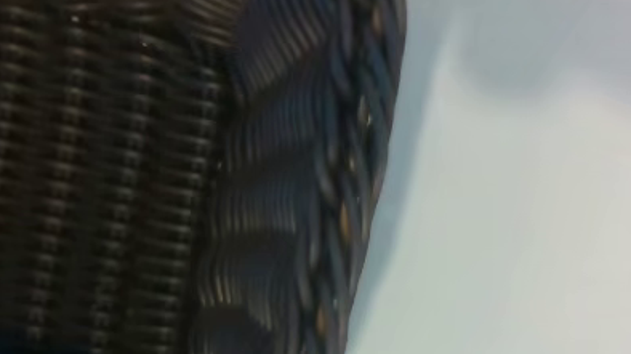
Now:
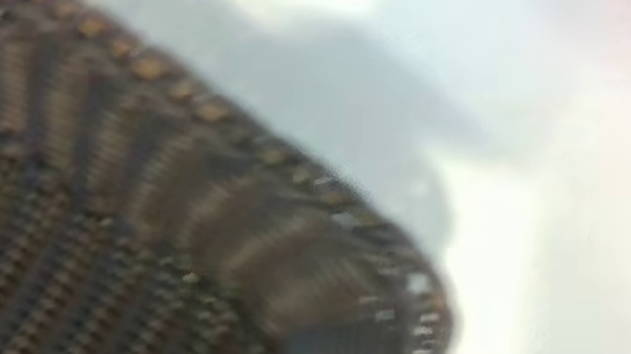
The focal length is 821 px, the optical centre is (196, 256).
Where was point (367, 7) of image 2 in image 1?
out of view
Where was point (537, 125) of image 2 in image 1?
out of view
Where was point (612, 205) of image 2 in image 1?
out of view
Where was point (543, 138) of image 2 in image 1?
out of view
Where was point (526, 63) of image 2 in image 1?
out of view
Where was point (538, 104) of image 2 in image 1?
out of view
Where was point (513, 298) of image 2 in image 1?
out of view
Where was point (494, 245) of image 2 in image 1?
out of view
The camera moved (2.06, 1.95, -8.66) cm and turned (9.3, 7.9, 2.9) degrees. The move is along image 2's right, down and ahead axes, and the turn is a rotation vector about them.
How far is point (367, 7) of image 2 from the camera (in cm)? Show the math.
In image 1: out of view, so can't triangulate
Depth ≈ 38.8 cm
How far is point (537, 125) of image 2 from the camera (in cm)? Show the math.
In image 1: out of view, so can't triangulate
Depth ≈ 39.4 cm
